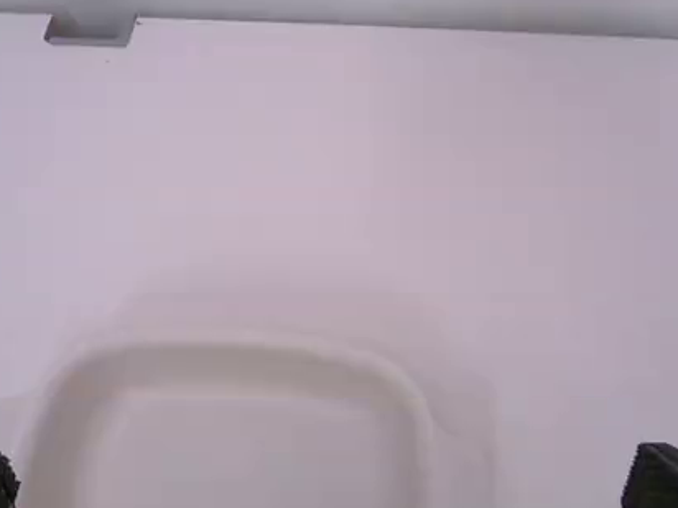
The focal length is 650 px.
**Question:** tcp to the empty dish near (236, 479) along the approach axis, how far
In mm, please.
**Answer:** 168

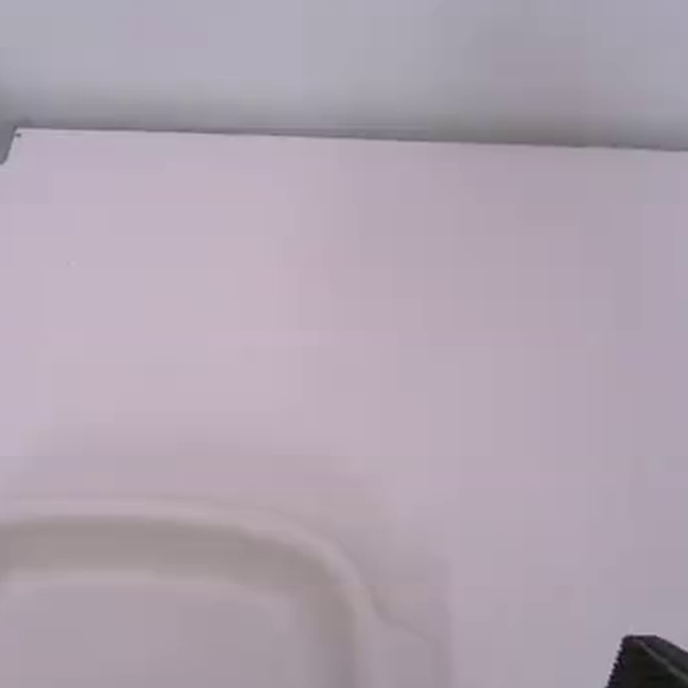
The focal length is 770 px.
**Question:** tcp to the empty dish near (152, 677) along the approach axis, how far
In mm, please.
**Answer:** 168

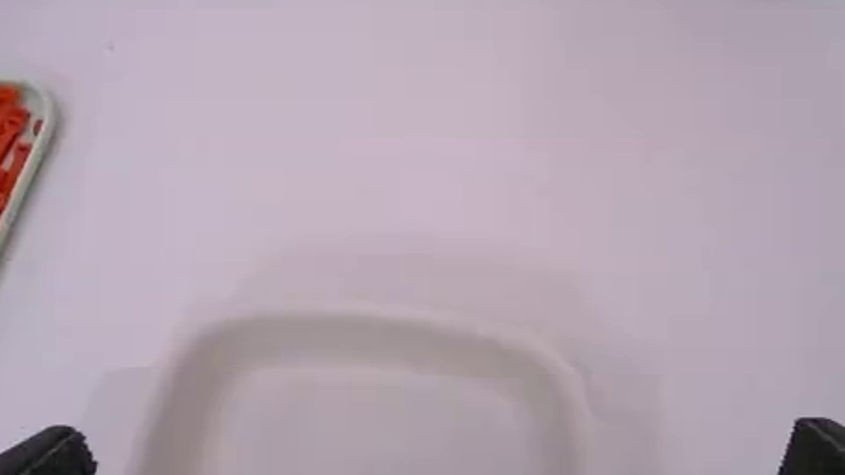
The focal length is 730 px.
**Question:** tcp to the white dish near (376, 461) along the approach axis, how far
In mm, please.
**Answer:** 176

